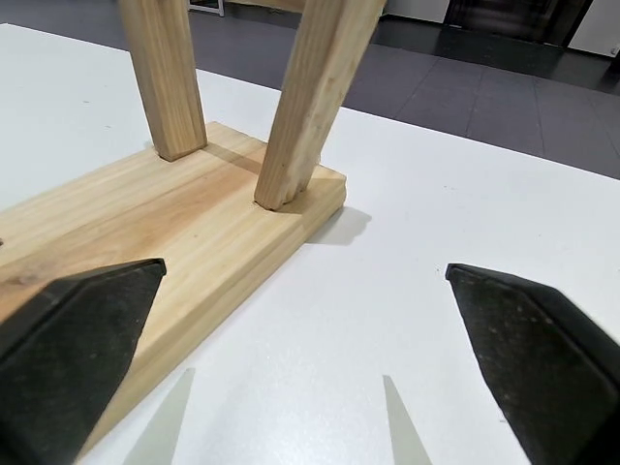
**What's the distance to the point at (67, 222) from the camera position? Give it in inches. Just the number.**
6.9

**whats closer to the camera the point at (444, 254) or the point at (236, 153)**
point at (444, 254)

**What's the camera's distance to the point at (128, 161)? Give it in inches. Just the number.**
8.8

**what is distance of the point at (309, 326) to the camera
Give it in inches. Just the number.**
6.2

**What's the distance to the point at (309, 222) from the camera position? Give it in inches. Just the number.**
7.7

**The point at (91, 283) — depth? Give it in inches. Just the number.**
2.6

**Distance, the point at (309, 326) to the point at (128, 161)? Give it in inches. Just the number.**
7.3

